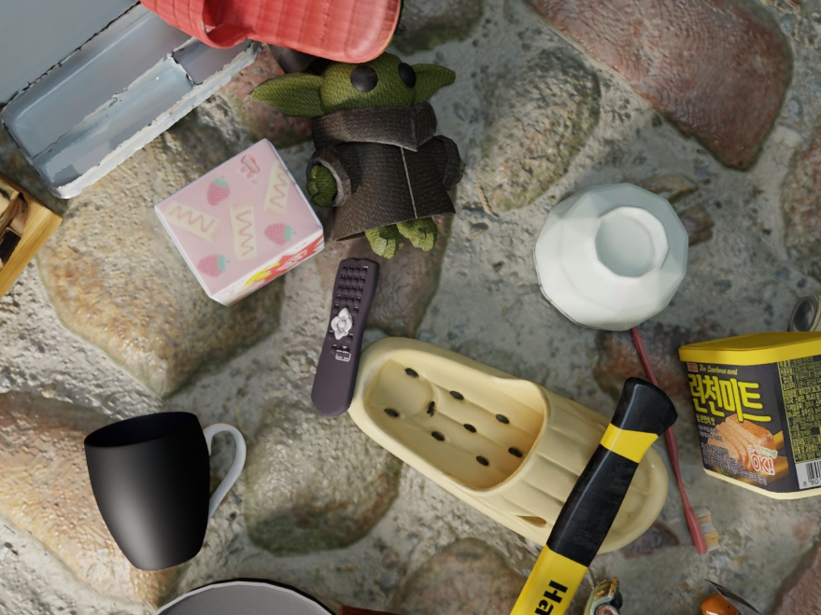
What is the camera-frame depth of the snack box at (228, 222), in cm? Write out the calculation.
Opposite edges: (183, 259), (300, 188)
Real size parallel to the image plane ≈ 10.1 cm
Size in pixels = √((300 − 183)² + (259 − 188)²) = 137 px
Focal length ≈ 860 px
Depth = focal length × real size / size in pixels = 860 × 10.1 / 137 = 63.4 cm
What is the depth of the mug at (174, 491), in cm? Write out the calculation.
Opposite edges: (84, 455), (246, 455)
Real size parallel to the image plane ≈ 12.1 cm
Size in pixels = 246 − 84 = 162 px
Depth = focal length × real size / size in pixels = 860 × 12.1 / 162 = 64.2 cm
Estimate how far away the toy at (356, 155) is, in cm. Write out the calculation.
Opposite edges: (262, 83), (452, 83)
Real size parallel to the image plane ≈ 14.1 cm
Size in pixels = 452 − 262 = 190 px
Depth = focal length × real size / size in pixels = 860 × 14.1 / 190 = 63.8 cm
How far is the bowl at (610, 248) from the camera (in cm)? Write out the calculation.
Opposite edges: (533, 257), (688, 257)
Real size parallel to the image plane ≈ 11.7 cm
Size in pixels = 688 − 533 = 155 px
Depth = focal length × real size / size in pixels = 860 × 11.7 / 155 = 64.9 cm
